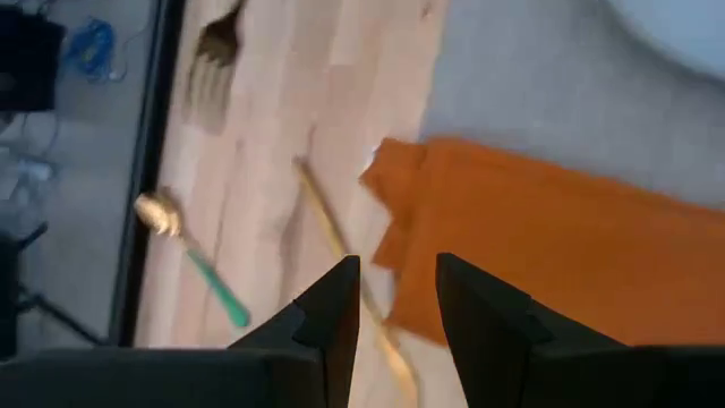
Along the camera's viewing axis, point x=222, y=207 is 347mm out.
Of point x=120, y=262 and point x=641, y=275, the one farther from the camera is point x=120, y=262.
The Euclidean distance from point x=641, y=275 to point x=222, y=207 measures 322mm.
The segment joining point x=482, y=234 and point x=134, y=234 has a length of 354mm.
Looking through the camera, point x=482, y=234 is about 217mm away.
The estimated depth of point x=66, y=117 from the camera is 1908mm.
